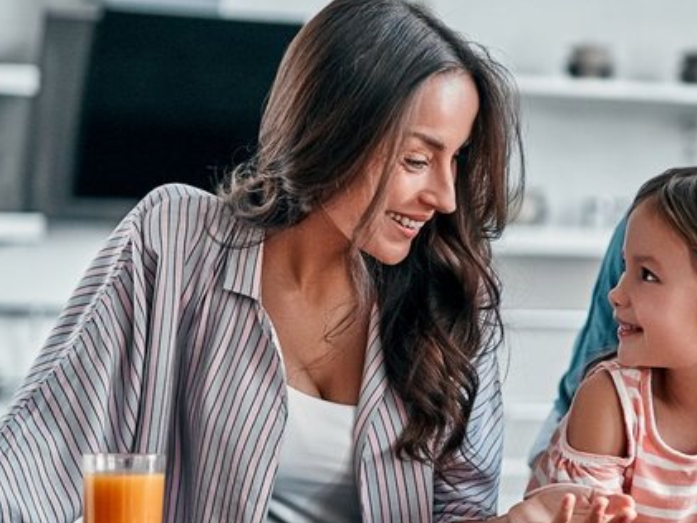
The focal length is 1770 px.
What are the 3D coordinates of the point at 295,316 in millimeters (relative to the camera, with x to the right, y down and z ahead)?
(-66, 70, 2238)

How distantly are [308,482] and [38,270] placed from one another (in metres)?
2.86

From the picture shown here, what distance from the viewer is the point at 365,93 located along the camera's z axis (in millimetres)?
2144

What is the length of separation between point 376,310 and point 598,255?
307 cm

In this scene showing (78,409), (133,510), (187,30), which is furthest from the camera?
(187,30)

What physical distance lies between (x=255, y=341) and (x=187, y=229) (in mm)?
165

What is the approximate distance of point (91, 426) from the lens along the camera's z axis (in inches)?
80.4

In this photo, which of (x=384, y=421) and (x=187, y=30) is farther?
(x=187, y=30)

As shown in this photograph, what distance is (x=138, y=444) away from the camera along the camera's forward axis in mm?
2130

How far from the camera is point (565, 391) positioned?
258 cm

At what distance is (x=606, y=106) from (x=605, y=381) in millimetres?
3482

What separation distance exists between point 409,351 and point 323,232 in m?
0.20

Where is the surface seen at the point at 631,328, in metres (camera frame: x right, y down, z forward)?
(0.31, 0.07, 1.96)

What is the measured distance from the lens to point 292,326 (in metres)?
2.23

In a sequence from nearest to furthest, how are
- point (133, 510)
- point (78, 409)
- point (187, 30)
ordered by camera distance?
point (133, 510), point (78, 409), point (187, 30)

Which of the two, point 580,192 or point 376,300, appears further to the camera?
point 580,192

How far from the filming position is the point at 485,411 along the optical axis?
7.32 feet

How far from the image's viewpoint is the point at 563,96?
5.21 metres

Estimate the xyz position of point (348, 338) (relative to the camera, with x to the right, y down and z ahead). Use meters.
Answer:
(0.00, 0.10, 2.24)

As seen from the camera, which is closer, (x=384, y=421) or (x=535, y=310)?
(x=384, y=421)

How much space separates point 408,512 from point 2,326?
9.60 ft

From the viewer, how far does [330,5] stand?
7.34 feet

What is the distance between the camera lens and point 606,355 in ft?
6.98
